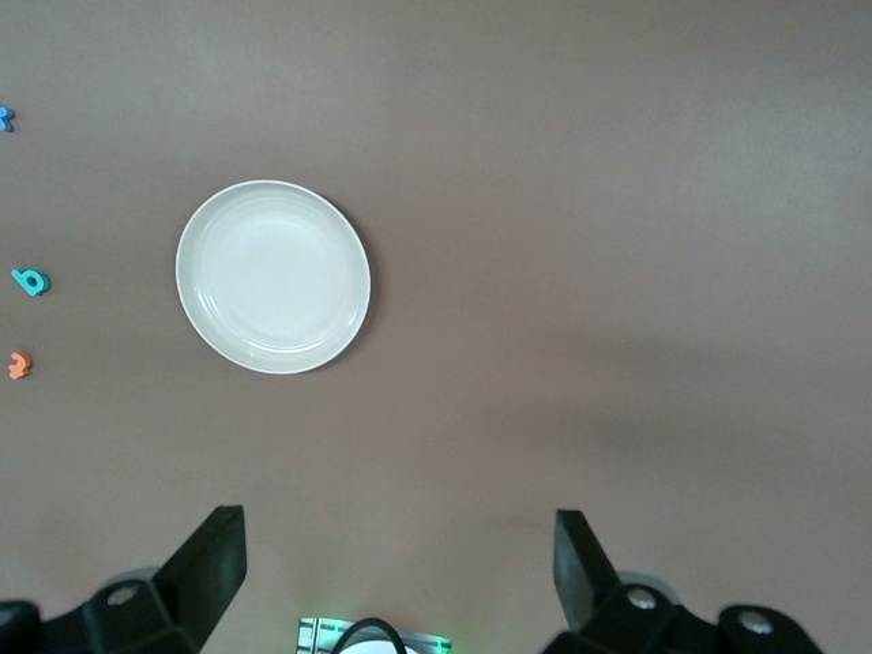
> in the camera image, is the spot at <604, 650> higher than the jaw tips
no
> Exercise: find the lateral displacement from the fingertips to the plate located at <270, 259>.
left: 6 in
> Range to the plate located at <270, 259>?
roughly 22 in
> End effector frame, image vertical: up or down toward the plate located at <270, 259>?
up
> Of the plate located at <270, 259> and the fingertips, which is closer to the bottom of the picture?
the fingertips
